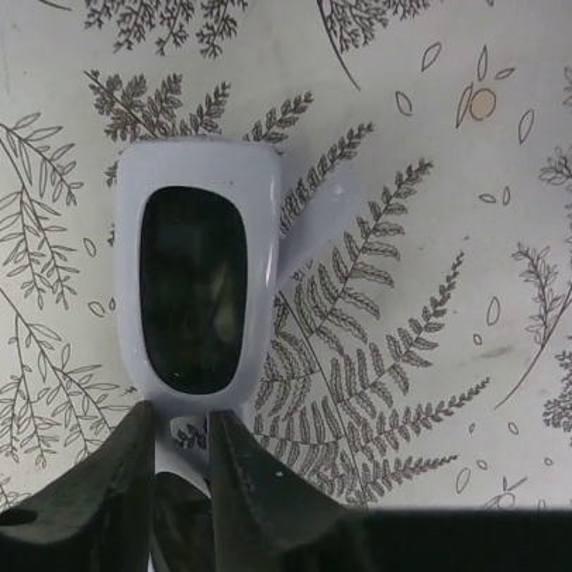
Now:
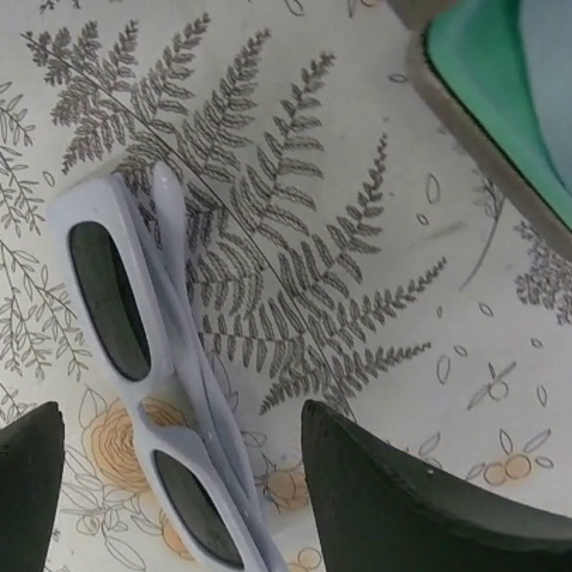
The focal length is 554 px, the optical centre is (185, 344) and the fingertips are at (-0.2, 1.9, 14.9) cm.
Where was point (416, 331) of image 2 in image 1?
[446, 444]
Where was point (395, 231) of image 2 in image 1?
[449, 348]
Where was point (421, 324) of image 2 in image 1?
[453, 438]
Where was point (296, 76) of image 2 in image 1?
[389, 179]
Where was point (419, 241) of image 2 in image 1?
[469, 360]
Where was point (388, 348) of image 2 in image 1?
[417, 458]
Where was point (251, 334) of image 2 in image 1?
[287, 436]
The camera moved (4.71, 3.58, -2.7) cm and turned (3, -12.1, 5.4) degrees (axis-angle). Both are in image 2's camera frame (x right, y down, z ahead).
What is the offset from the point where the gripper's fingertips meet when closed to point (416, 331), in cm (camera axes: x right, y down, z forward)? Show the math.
In image 1: (446, 444)
Lens distortion: small
With the camera's turn undone = (446, 444) rotated by (-3, 12.1, -5.4) degrees = (623, 456)
Parallax in x = 623 - 416 = 207 px
Pixels from centre = 623 - 185 = 438 px
Depth = (focal length · move right - pixels from centre · move ahead) / parallax = (554 · 4.71 - 438 · (-2.7)) / 207 = (2609.34 - (-1182.6)) / 207 = 3791.94 / 207 = 18.3 cm
Right of the camera = (x - centre x) · depth / focal length = (416 - 185) · 18.3 / 554 = 7.6 cm
Down from the camera = (y - centre y) · depth / focal length = (331 - 344) · 18.3 / 554 = -0.4 cm
Offset = (right, down, depth) - fingertips = (7.6, -0.4, 18.3) - (-0.2, 1.9, 14.9) = (7.8, -2.3, 3.4) cm
Would the fingertips close on that exact spot? no
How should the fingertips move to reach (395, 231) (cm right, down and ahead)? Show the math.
In image 1: (449, 348)
Lens distortion: small
With the camera's turn undone = (449, 348) rotated by (-3, 12.1, -5.4) degrees = (612, 345)
Parallax in x = 612 - 395 = 217 px
Pixels from centre = 612 - 185 = 427 px
Depth = (focal length · move right - pixels from centre · move ahead) / parallax = (554 · 4.71 - 427 · (-2.7)) / 217 = (2609.34 - (-1152.9)) / 217 = 3762.24 / 217 = 17.3 cm
Right of the camera = (x - centre x) · depth / focal length = (395 - 185) · 17.3 / 554 = 6.6 cm
Down from the camera = (y - centre y) · depth / focal length = (231 - 344) · 17.3 / 554 = -3.5 cm
Offset = (right, down, depth) - fingertips = (6.6, -3.5, 17.3) - (-0.2, 1.9, 14.9) = (6.8, -5.4, 2.4) cm
Would the fingertips close on that exact spot? no
